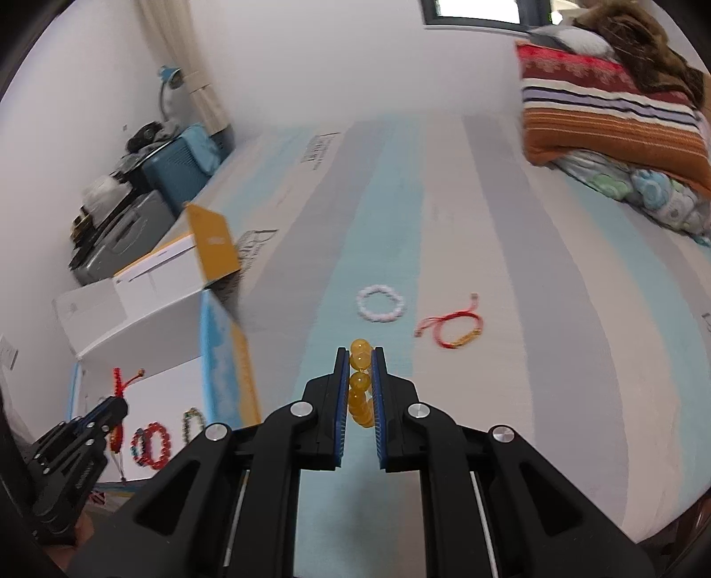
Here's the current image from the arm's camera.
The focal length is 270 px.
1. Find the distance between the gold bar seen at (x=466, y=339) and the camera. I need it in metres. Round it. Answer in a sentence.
The estimated depth of the gold bar seen at (x=466, y=339) from the camera is 0.33 m.
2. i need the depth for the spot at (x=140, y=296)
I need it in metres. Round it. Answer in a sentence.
From the lens, the spot at (x=140, y=296) is about 0.48 m away.
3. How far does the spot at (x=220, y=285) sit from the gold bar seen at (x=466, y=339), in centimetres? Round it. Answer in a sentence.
The direct distance between the gold bar seen at (x=466, y=339) and the spot at (x=220, y=285) works out to 47 cm.
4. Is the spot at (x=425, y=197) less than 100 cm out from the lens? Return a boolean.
True
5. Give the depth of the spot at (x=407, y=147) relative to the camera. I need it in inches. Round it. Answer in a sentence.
The distance between the lens and the spot at (x=407, y=147) is 31 in.
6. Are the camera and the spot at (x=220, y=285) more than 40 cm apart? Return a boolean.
True
